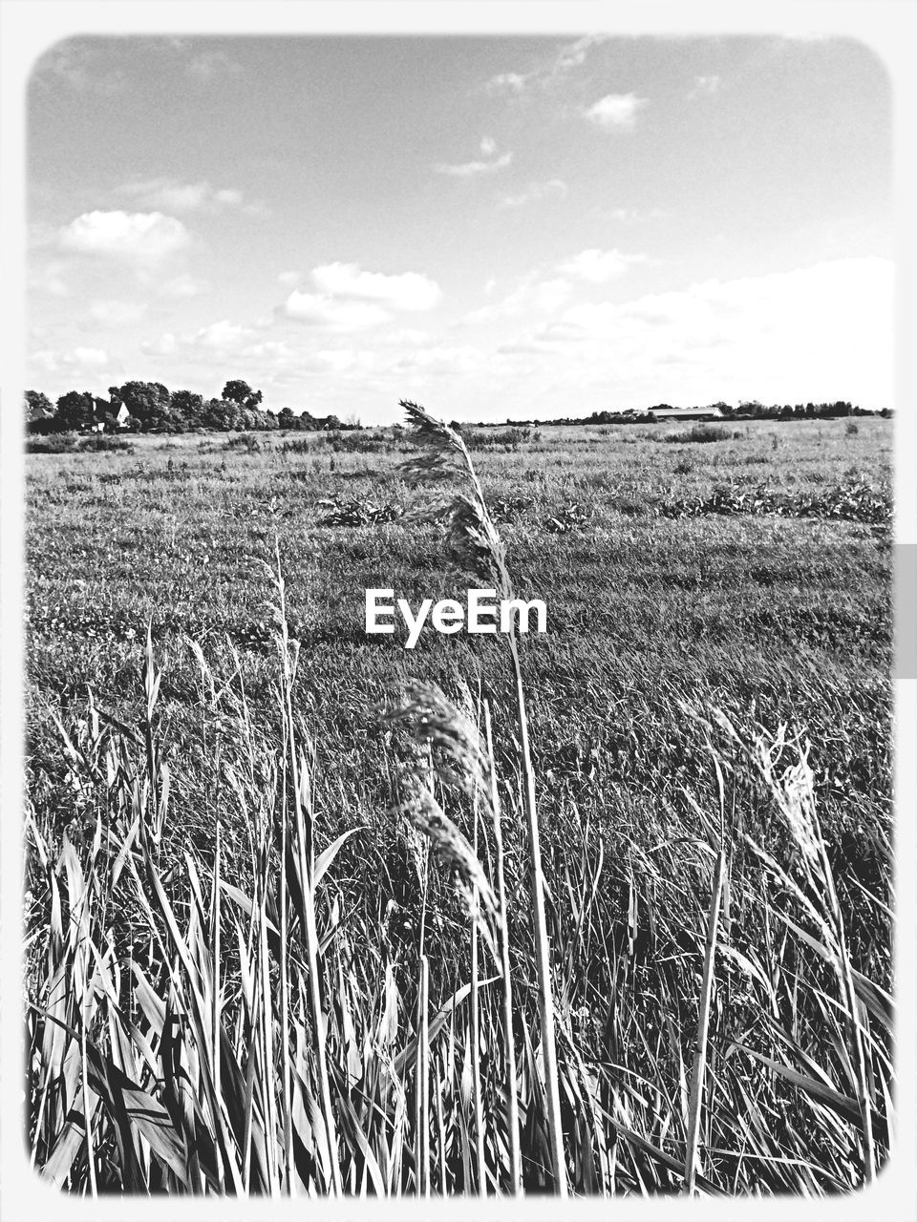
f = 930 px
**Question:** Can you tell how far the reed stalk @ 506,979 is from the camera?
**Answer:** Approx. 1.31 m.

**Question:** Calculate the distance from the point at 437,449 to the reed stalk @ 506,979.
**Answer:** Approx. 0.85 m.

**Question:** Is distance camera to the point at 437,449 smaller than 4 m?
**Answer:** Yes.

